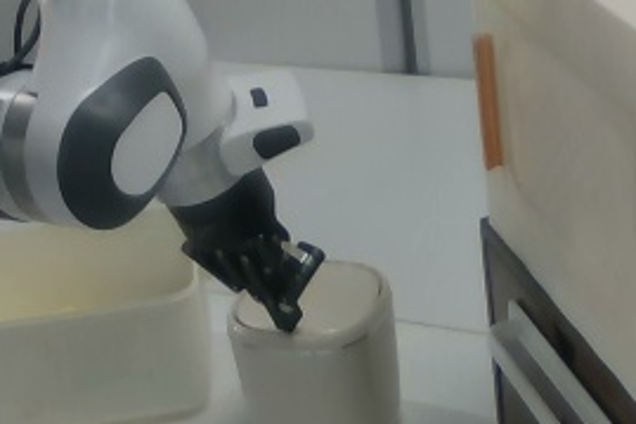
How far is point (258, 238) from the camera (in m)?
1.05
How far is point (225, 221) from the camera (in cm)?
101.8
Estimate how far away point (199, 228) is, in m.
1.02
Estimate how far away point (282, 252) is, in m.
1.06
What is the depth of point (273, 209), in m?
1.04
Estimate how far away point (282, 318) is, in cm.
113.6
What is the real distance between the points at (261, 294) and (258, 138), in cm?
17.3
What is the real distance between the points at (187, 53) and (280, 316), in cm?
26.8
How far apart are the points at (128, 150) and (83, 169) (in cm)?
3.2
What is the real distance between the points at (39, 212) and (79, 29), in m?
0.11
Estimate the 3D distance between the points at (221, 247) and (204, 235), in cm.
1.6
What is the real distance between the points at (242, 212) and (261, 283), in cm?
8.3
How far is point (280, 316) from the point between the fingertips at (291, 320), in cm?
2.6
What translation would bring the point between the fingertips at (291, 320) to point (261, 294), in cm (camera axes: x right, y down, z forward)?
-2.2, -1.8, -3.7
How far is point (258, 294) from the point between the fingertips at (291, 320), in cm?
4.9
